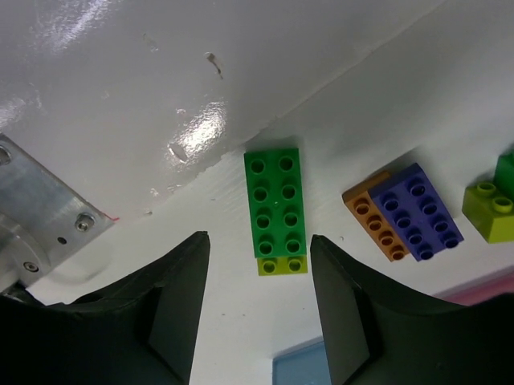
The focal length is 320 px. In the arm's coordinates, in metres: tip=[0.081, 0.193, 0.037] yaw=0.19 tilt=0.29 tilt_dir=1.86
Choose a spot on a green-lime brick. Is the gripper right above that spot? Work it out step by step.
Green-lime brick: at (274, 174)
Spot straight below the gripper: (259, 199)
Gap right in the picture ≈ 0.009 m
Gap up in the picture ≈ 0.013 m
Picture right, in the arm's axes = (cos(yaw), sin(yaw)) = (cos(0.19), sin(0.19)) = (0.982, 0.189)
Picture up, in the arm's axes = (-sin(yaw), cos(yaw)) = (-0.189, 0.982)
Move = gap right × picture right + gap up × picture up = 0.009 × (0.982, 0.189) + 0.013 × (-0.189, 0.982) = (0.006, 0.014) m
Target = tip + move = (0.081, 0.193) + (0.006, 0.014) = (0.087, 0.207) m
Length of the move = √(0.006² + 0.014²) = 0.015 m
Lined up (within 0.02 m)? 0.015 < 0.02, so yes
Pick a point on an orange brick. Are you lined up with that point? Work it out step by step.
Orange brick: at (357, 200)
Spot straight below the gripper: (259, 199)
Gap right in the picture ≈ 0.060 m
Gap up in the picture ≈ -0.007 m
Picture right, in the arm's axes = (cos(yaw), sin(yaw)) = (cos(0.19), sin(0.19)) = (0.982, 0.189)
Picture up, in the arm's axes = (-sin(yaw), cos(yaw)) = (-0.189, 0.982)
Move = gap right × picture right + gap up × picture up = 0.060 × (0.982, 0.189) + (-0.007) × (-0.189, 0.982) = (0.060, 0.004) m
Target = tip + move = (0.081, 0.193) + (0.060, 0.004) = (0.141, 0.197) m
Length of the move = √(0.060² + 0.004²) = 0.060 m
Lined up (within 0.02 m)? 0.060 ≥ 0.02, so no
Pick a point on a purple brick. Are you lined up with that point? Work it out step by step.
Purple brick: at (407, 200)
Spot straight below the gripper: (259, 199)
Gap right in the picture ≈ 0.085 m
Gap up in the picture ≈ 0.000 m
Picture right, in the arm's axes = (cos(yaw), sin(yaw)) = (cos(0.19), sin(0.19)) = (0.982, 0.189)
Picture up, in the arm's axes = (-sin(yaw), cos(yaw)) = (-0.189, 0.982)
Move = gap right × picture right + gap up × picture up = 0.085 × (0.982, 0.189) + 0.000 × (-0.189, 0.982) = (0.083, 0.016) m
Target = tip + move = (0.081, 0.193) + (0.083, 0.016) = (0.164, 0.209) m
Length of the move = √(0.083² + 0.016²) = 0.085 m
Lined up (within 0.02 m)? 0.085 ≥ 0.02, so no
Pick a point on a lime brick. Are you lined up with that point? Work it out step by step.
Lime brick: at (487, 208)
Spot straight below the gripper: (259, 199)
Gap right in the picture ≈ 0.129 m
Gap up in the picture ≈ -0.002 m
Picture right, in the arm's axes = (cos(yaw), sin(yaw)) = (cos(0.19), sin(0.19)) = (0.982, 0.189)
Picture up, in the arm's axes = (-sin(yaw), cos(yaw)) = (-0.189, 0.982)
Move = gap right × picture right + gap up × picture up = 0.129 × (0.982, 0.189) + (-0.002) × (-0.189, 0.982) = (0.127, 0.022) m
Target = tip + move = (0.081, 0.193) + (0.127, 0.022) = (0.208, 0.215) m
Length of the move = √(0.127² + 0.022²) = 0.129 m
Lined up (within 0.02 m)? 0.129 ≥ 0.02, so no
